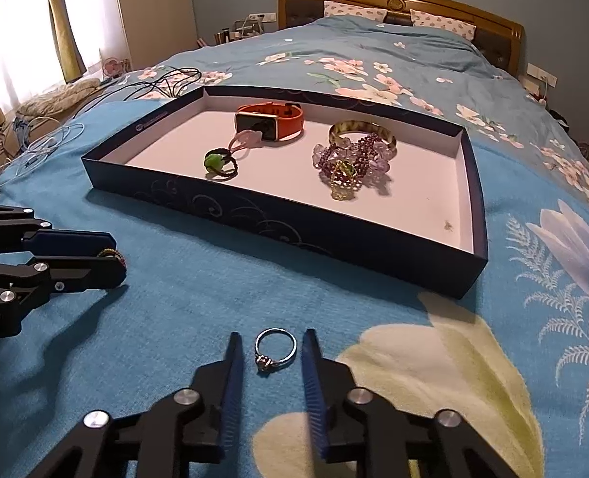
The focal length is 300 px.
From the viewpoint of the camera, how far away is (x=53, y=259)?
112 millimetres

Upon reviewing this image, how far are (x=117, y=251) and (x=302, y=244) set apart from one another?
4.31 inches

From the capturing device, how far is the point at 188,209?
184 millimetres

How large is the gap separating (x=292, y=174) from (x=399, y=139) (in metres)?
0.126

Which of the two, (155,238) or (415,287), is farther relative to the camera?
(155,238)

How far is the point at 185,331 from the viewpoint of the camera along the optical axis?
12.9 cm

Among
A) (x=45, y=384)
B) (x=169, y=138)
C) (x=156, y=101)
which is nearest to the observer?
(x=45, y=384)

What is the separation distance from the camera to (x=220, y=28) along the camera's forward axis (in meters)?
2.210

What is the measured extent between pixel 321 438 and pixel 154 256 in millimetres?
139

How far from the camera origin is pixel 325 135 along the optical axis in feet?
0.882

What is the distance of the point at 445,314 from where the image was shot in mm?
133

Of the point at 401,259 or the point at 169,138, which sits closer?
the point at 401,259

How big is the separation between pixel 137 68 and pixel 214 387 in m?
2.678

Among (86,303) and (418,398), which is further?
(86,303)

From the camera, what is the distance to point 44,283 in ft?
0.330

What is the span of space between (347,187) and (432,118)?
132 mm

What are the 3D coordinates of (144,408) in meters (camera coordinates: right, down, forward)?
(-0.063, 0.071, 0.100)

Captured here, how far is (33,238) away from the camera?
0.397 feet

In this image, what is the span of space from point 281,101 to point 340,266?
0.220m

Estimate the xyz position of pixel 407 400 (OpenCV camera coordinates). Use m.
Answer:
(0.049, 0.066, 0.105)

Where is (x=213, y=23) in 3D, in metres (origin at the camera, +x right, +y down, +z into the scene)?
(-0.697, -2.061, 2.186)

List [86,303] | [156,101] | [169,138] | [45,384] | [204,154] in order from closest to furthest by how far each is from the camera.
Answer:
1. [45,384]
2. [86,303]
3. [204,154]
4. [169,138]
5. [156,101]

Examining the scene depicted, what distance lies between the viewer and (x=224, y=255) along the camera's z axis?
163 mm
